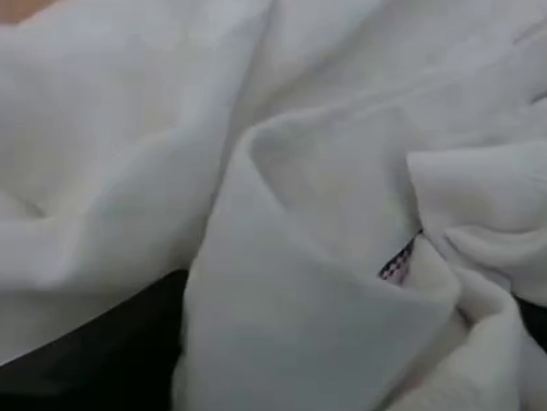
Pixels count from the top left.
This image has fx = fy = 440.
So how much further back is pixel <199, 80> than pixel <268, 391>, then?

22 millimeters

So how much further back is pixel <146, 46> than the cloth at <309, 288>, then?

31 millimeters

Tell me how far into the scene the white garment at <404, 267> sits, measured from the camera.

89 millimeters

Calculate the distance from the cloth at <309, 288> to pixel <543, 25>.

83 millimeters

